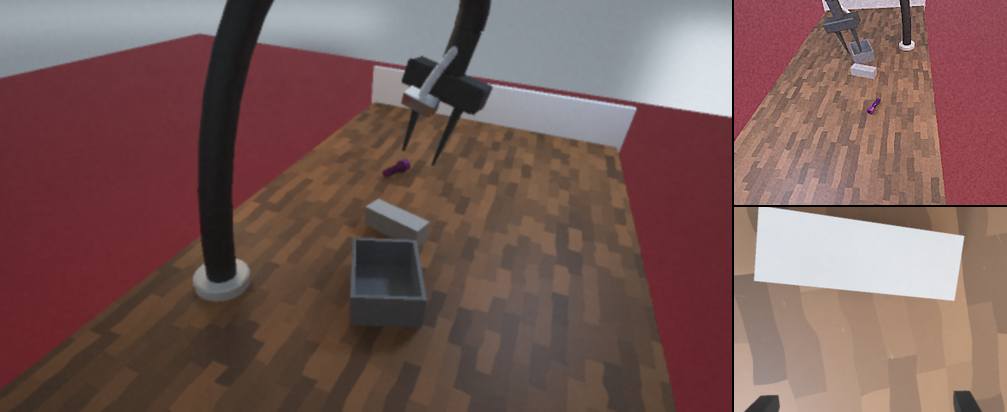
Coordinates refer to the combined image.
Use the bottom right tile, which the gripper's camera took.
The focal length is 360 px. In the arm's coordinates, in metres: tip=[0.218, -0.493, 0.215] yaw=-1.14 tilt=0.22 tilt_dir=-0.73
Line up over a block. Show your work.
Block: at (855, 255)
Going straight down, the gripper lands at: (844, 310)
Offset right in the picture ≈ 0.006 m
Offset up in the picture ≈ 0.042 m
Picture right, in the arm's axes = (cos(yaw), sin(yaw)) = (cos(-1.14), sin(-1.14)) = (0.418, -0.909)
Picture up, in the arm's axes = (-sin(yaw), cos(yaw)) = (0.909, 0.418)
Move = offset right · picture right + offset up · picture up = 0.006 · (0.418, -0.909) + 0.042 · (0.909, 0.418) = (0.041, 0.012) m
New position = tip + move = (0.218, -0.493) + (0.041, 0.012) = (0.259, -0.481) m
Distance to move = √(0.041² + 0.012²) = 0.043 m
Lined up to begin with (within 0.02 m)? 0.043 ≥ 0.02, so no
